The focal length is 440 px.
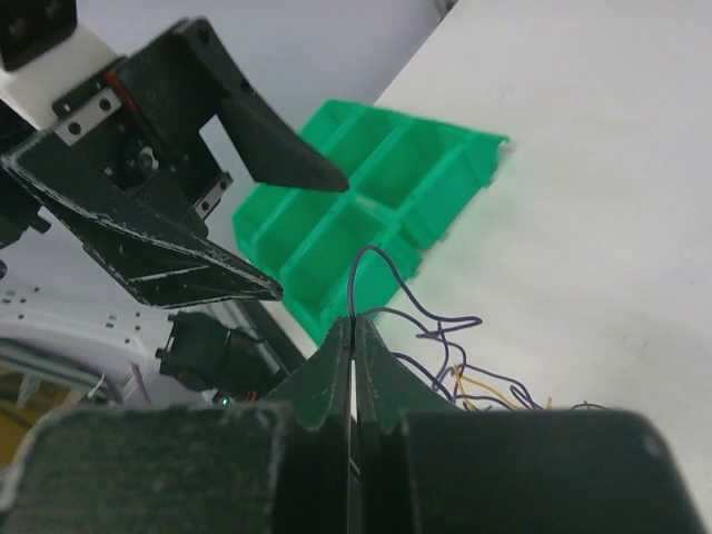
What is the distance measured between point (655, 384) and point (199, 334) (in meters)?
0.474

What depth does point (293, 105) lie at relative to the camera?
32.21 inches

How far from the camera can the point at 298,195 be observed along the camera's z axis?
0.668 metres

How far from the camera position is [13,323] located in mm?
460

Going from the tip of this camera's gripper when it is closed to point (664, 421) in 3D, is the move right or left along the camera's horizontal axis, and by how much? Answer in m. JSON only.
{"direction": "right", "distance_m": 0.236}

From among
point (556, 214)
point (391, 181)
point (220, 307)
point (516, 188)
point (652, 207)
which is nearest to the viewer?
point (652, 207)

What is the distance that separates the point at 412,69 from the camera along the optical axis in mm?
803

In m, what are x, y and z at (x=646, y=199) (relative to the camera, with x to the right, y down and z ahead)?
(0.284, -0.072, 0.421)

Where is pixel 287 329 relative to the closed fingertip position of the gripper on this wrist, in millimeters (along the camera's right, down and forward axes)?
(-102, 67, 495)

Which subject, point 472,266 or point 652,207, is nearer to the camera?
point 652,207

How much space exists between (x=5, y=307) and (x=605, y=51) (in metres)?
0.766

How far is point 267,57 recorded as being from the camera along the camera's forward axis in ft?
2.492

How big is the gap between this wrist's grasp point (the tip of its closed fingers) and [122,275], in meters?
0.134

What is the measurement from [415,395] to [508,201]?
0.480 m

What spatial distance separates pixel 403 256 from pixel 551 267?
0.163m

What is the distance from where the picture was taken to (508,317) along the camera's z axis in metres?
0.444

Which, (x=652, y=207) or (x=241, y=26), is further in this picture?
(x=241, y=26)

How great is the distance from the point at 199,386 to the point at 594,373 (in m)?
0.444

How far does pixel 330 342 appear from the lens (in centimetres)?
11.7

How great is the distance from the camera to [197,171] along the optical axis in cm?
26.9

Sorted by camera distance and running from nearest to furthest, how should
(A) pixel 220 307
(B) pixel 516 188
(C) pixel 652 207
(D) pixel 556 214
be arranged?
(C) pixel 652 207
(D) pixel 556 214
(B) pixel 516 188
(A) pixel 220 307

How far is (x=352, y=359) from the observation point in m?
0.106

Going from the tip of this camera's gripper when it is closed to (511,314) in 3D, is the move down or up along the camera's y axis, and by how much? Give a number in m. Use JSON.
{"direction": "down", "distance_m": 0.025}

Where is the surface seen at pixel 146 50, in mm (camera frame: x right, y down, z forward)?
(-107, -113, 218)

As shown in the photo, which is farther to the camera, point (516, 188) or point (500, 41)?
point (500, 41)

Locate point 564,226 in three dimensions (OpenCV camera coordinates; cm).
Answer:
(22.0, -4.9, 45.9)

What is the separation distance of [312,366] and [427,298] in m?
0.428
